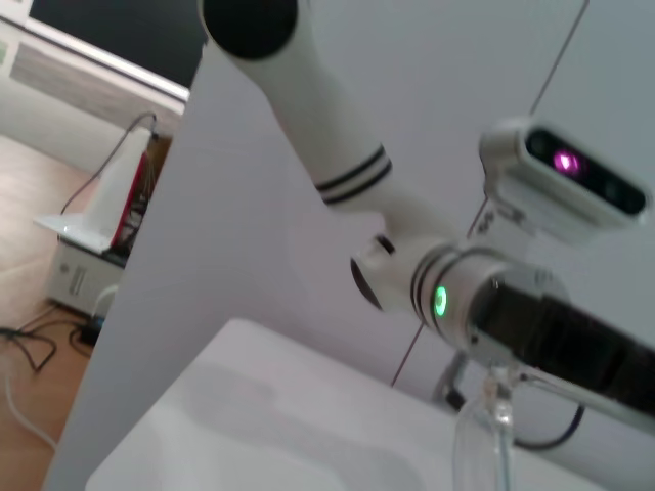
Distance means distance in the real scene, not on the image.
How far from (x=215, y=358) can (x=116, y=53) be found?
3409 millimetres

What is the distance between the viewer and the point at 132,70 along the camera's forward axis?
11.736ft

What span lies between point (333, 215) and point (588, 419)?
0.39 meters

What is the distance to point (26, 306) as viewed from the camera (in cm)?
164.5

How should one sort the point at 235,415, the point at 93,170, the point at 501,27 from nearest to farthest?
the point at 235,415 < the point at 501,27 < the point at 93,170

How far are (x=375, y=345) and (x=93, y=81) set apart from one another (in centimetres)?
320.8

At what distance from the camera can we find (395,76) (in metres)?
0.65

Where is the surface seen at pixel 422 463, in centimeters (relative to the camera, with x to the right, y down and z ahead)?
(8.3, 20.4, 58.9)

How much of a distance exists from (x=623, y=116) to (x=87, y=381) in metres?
0.69

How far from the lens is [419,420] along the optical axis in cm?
67.6

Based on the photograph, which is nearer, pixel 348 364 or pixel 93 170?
pixel 348 364

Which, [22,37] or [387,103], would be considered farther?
[22,37]

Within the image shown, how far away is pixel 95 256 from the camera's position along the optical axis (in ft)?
5.50

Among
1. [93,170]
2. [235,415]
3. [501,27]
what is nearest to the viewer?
[235,415]

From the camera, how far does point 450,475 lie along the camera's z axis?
59.6 centimetres

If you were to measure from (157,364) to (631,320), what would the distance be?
1.815 ft

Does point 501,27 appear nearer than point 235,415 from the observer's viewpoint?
No

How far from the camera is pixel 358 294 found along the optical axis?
0.72 meters

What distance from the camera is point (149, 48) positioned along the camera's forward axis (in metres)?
3.55

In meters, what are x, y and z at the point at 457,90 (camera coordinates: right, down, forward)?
(0.129, -0.165, 0.651)

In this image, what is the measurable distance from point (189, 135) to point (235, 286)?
0.18 m

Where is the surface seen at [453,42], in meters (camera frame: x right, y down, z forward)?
(0.122, -0.211, 0.640)

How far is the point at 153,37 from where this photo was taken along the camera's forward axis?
3535 millimetres
